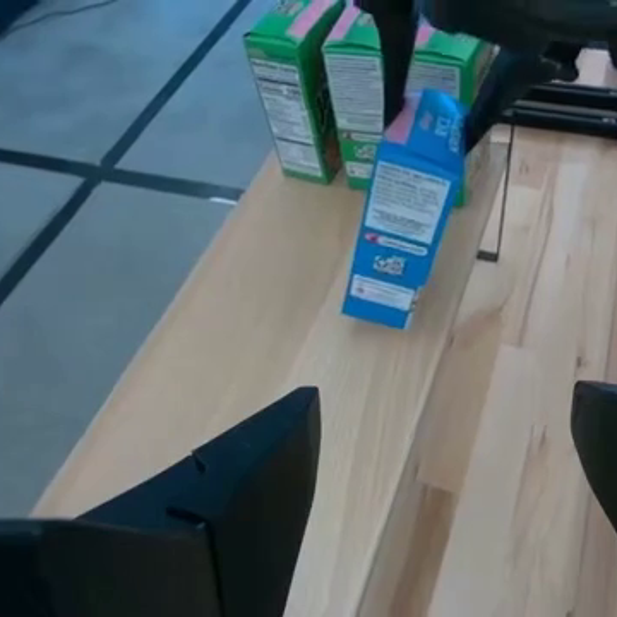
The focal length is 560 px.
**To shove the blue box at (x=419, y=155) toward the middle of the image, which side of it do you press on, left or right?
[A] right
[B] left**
[A]

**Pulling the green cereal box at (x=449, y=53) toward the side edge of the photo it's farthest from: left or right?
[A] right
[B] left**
[B]

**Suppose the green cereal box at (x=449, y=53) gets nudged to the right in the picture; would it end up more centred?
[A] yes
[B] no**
[B]

